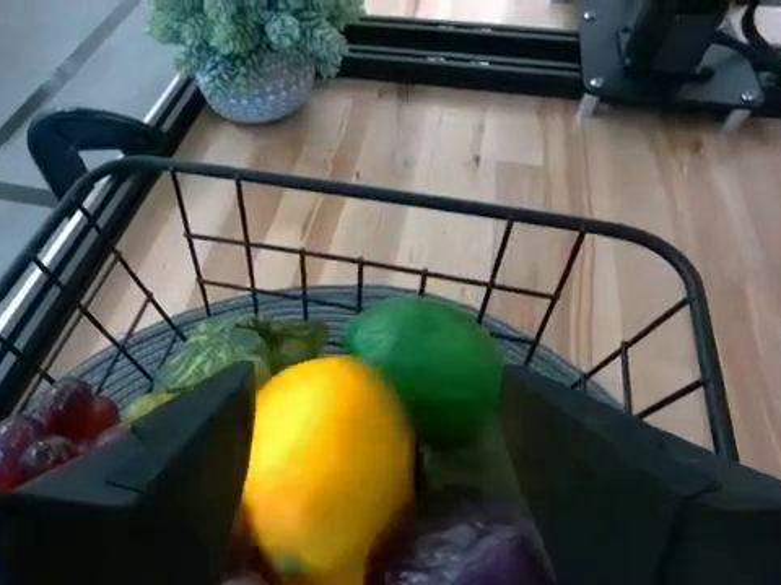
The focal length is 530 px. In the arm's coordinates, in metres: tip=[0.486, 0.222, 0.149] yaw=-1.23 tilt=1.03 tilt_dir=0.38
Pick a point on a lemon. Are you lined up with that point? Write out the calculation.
Lemon: pixel (324, 463)
Where the gripper would land if lowered vertically: (388, 477)
Error right in the image ~ -0.017 m
Error up in the image ~ 0.002 m
Image right, in the arm's axes = (cos(yaw), sin(yaw)) = (cos(-1.23), sin(-1.23)) = (0.334, -0.942)
Image up, in the arm's axes = (-sin(yaw), cos(yaw)) = (0.942, 0.334)
Move = error right * image right + error up * image up = -0.017 * (0.334, -0.942) + 0.002 * (0.942, 0.334) = (-0.004, 0.017) m
New position = tip + move = (0.486, 0.222) + (-0.004, 0.017) = (0.482, 0.239) m
Length of the move = sqrt((-0.004)**2 + 0.017**2) = 0.017 m
Lined up (within 0.02 m)? 0.017 < 0.02, so yes
